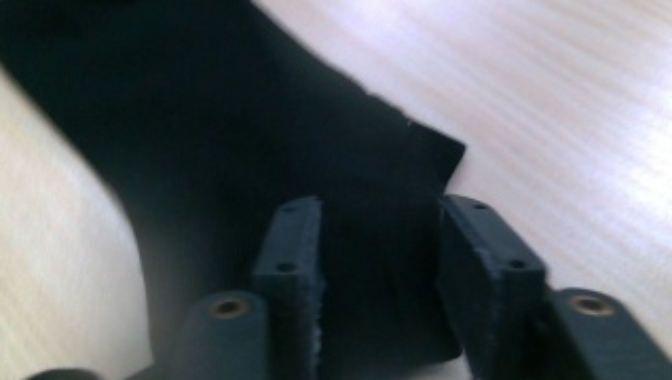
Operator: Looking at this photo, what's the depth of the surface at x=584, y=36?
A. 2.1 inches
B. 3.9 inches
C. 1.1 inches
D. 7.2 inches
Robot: D
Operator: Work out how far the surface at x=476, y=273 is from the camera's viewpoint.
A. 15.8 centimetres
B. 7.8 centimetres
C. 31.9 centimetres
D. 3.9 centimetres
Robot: B
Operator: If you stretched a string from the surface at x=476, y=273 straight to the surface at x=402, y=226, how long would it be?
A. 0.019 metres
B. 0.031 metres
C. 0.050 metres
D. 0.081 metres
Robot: B
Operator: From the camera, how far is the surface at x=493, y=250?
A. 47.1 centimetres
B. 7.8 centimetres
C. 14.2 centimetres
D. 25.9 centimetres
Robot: B
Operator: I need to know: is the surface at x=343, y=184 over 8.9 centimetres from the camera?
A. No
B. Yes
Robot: B
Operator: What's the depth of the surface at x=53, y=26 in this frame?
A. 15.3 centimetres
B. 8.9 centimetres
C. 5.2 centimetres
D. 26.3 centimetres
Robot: A
